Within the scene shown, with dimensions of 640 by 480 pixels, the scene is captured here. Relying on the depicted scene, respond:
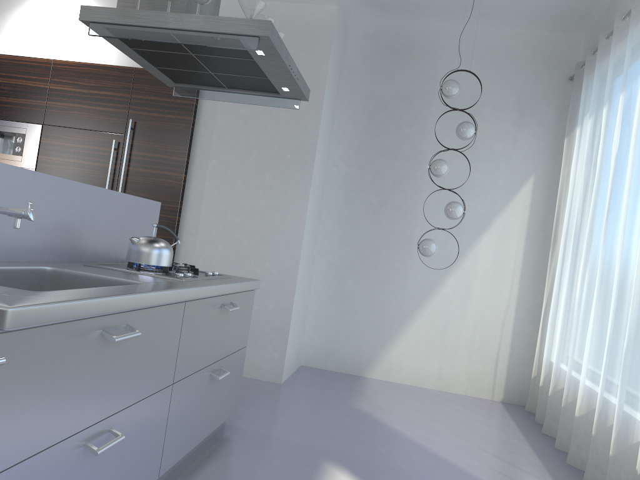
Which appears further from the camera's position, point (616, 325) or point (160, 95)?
point (160, 95)

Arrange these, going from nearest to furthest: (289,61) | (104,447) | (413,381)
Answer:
1. (104,447)
2. (289,61)
3. (413,381)

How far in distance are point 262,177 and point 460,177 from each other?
1925 millimetres

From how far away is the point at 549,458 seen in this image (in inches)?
145

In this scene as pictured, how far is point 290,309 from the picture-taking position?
4622mm

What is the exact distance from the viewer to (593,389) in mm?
3487

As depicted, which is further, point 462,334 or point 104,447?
point 462,334

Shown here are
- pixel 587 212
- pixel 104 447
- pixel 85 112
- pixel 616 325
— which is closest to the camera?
pixel 104 447

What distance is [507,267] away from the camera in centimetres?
519

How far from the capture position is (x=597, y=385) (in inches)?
136

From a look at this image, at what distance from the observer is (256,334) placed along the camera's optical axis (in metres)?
4.66

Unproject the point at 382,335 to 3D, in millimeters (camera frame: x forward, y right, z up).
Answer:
(5348, 600, -926)

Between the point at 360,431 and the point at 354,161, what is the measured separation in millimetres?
2720

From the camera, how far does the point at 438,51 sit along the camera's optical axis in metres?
5.38

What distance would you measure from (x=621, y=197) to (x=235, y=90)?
8.22 feet

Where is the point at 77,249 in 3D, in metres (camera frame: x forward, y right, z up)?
(2.74, -1.20, -0.04)

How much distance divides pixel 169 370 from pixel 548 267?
3.68 meters

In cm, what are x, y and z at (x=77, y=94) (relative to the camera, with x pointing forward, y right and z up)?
(494, -216, 130)

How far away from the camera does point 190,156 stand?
4817mm

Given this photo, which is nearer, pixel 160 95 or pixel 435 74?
pixel 160 95

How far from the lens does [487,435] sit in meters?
3.99

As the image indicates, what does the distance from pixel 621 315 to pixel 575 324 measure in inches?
27.8

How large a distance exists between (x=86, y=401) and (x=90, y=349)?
17 centimetres
